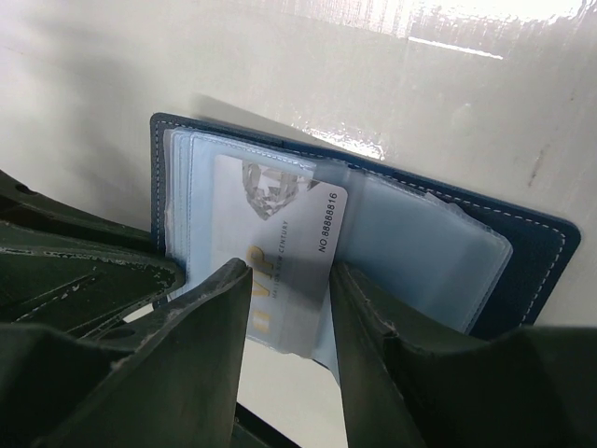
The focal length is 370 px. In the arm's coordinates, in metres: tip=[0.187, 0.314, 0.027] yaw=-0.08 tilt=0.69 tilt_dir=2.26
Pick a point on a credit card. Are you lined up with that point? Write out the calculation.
Credit card: pixel (298, 225)
Spot straight below the gripper: (290, 267)
Offset right in the picture ≈ 0.003 m
Offset up in the picture ≈ 0.019 m
Picture right, in the arm's axes = (cos(yaw), sin(yaw)) = (cos(-0.08), sin(-0.08)) = (0.997, -0.080)
Picture up, in the arm's axes = (-sin(yaw), cos(yaw)) = (0.080, 0.997)
Move = offset right · picture right + offset up · picture up = 0.003 · (0.997, -0.080) + 0.019 · (0.080, 0.997) = (0.005, 0.019) m
Target = tip + move = (0.187, 0.314) + (0.005, 0.019) = (0.192, 0.333) m
Distance to move = √(0.005² + 0.019²) = 0.01965 m
Lined up (within 0.02 m)? 0.01965 < 0.02, so yes
